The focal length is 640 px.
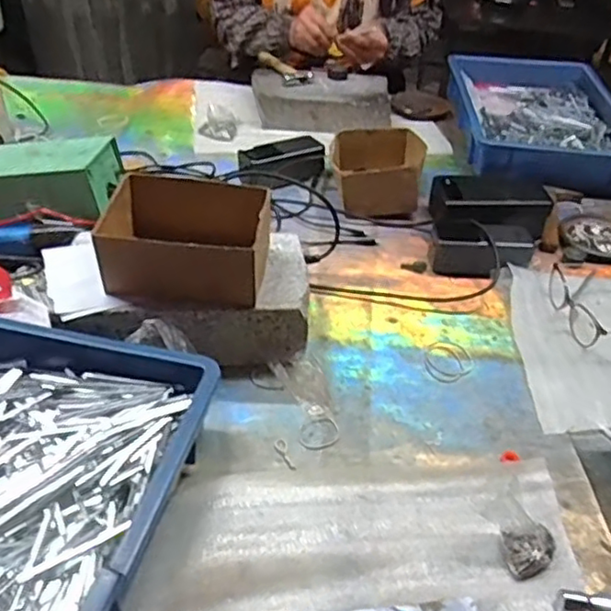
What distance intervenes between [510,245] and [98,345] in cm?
49.4

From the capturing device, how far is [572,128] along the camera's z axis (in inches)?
41.35

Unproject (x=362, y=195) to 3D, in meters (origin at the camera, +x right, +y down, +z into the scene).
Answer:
(0.081, -0.152, 0.897)

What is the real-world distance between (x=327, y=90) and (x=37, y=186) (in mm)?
536

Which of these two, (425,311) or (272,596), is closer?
(272,596)

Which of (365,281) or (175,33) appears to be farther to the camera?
(175,33)

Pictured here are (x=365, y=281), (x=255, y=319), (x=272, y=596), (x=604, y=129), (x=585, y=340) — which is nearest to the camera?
(x=272, y=596)

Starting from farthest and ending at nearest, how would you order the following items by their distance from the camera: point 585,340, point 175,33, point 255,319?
point 175,33 > point 585,340 > point 255,319

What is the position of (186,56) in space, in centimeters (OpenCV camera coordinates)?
(-33.4, -70.5, 190.3)

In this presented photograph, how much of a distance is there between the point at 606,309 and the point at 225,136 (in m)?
0.655

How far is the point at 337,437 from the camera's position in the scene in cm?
60.7

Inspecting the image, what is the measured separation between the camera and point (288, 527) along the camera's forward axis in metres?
0.512

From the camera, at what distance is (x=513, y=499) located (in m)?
0.495

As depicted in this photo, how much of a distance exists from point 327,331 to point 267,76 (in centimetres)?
60.6

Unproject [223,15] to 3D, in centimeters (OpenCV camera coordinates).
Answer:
(-15.6, -56.6, 130.7)

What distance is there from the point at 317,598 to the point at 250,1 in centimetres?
115.9

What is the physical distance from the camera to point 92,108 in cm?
114.5

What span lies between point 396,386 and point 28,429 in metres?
0.344

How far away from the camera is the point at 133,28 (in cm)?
173.6

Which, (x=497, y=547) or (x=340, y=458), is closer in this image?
(x=497, y=547)

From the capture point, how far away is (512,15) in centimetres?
183.5

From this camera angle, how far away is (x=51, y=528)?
1.585 ft

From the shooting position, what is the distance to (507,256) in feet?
2.602
